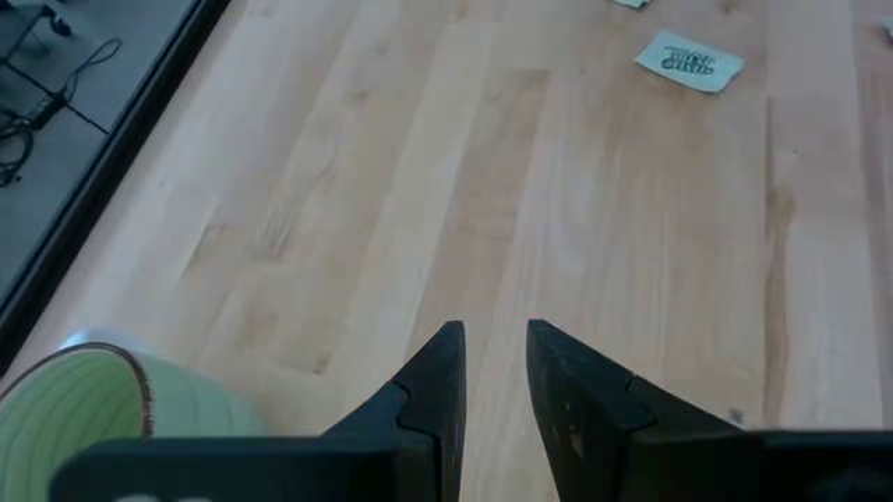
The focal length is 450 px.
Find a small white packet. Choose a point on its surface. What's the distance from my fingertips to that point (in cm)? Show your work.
Where the fingertips would meet: at (491, 334), depth ~ 11.0 cm
Small white packet: at (695, 64), depth ~ 30.4 cm
Ahead = object depth - fingertip depth = 30.4 - 11.0 = 19.4 cm
Right of the fingertips ~ 15.7 cm
Down from the fingertips ~ -14.9 cm
Total distance = sqrt(ahead**2 + right**2 + down**2) = sqrt(19.4**2 + 15.7**2 + (-14.9)**2) = 29.1 cm
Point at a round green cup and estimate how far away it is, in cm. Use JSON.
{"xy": [101, 392], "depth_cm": 21.7}
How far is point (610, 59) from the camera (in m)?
0.324
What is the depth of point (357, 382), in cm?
26.7
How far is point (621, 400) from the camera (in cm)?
6.6
